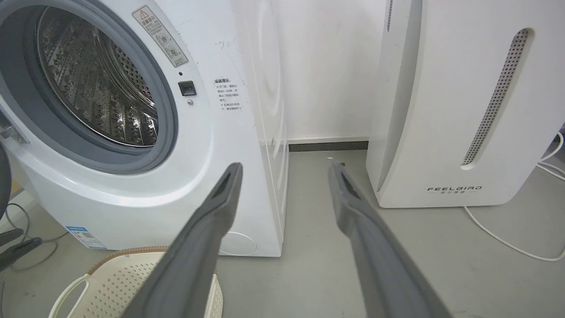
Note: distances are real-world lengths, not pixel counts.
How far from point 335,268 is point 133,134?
0.626 meters

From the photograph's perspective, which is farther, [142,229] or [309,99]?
[309,99]

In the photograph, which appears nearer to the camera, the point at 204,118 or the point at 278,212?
the point at 204,118

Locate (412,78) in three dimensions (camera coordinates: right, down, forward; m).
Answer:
(0.279, -0.167, 0.456)

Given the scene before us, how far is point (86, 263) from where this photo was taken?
643 mm

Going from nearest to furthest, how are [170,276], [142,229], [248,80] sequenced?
[170,276] → [248,80] → [142,229]

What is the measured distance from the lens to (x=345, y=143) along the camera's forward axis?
93.9 cm

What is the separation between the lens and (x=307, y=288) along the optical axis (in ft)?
1.728

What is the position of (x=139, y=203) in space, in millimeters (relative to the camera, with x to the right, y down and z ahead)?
(-322, 106, 489)

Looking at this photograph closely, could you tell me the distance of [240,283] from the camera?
55.3 cm

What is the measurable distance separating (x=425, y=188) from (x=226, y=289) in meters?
0.595

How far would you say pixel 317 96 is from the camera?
2.753ft

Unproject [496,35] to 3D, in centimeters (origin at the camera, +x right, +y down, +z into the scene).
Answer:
(37.2, -21.1, 35.3)

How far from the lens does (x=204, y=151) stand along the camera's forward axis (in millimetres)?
398

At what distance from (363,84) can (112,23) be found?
0.735 metres

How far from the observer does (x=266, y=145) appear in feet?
1.358

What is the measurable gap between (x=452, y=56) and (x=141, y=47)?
1.701ft

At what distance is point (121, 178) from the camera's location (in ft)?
1.537

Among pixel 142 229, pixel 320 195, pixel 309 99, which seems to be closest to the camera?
pixel 142 229

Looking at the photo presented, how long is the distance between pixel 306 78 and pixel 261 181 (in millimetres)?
536

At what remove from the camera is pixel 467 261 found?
52.4 cm

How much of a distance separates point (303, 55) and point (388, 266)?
2.614ft

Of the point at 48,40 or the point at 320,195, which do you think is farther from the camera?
the point at 320,195
